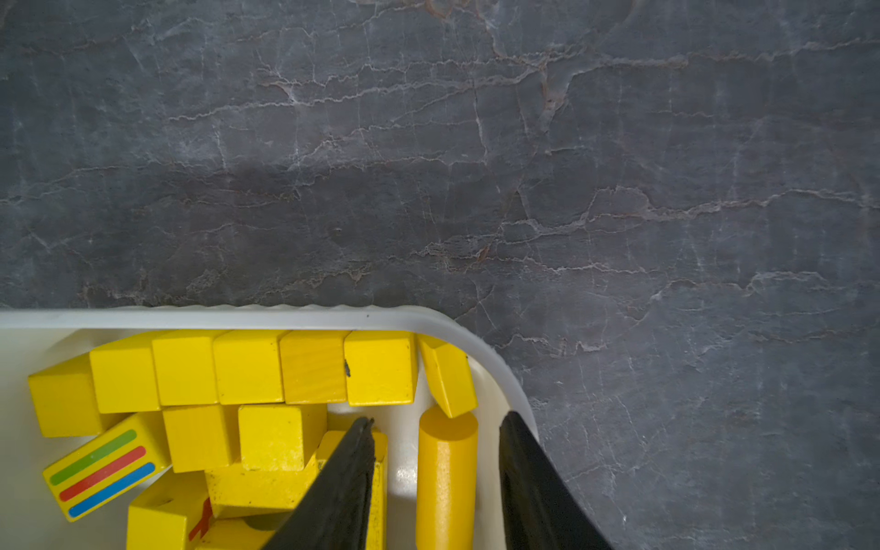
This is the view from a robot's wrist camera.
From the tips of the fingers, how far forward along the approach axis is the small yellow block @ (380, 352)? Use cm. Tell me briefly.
4.8 centimeters forward.
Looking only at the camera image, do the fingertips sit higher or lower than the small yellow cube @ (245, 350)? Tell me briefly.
The fingertips are lower in the camera image.
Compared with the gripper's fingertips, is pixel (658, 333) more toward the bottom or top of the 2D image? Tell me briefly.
Pixel (658, 333) is nearer the top of the 2D image than the gripper's fingertips.
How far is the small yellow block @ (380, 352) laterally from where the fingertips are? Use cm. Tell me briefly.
I'd say 2.5 centimeters left.
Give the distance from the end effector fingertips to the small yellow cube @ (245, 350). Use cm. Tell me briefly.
The gap is 10.1 centimeters.
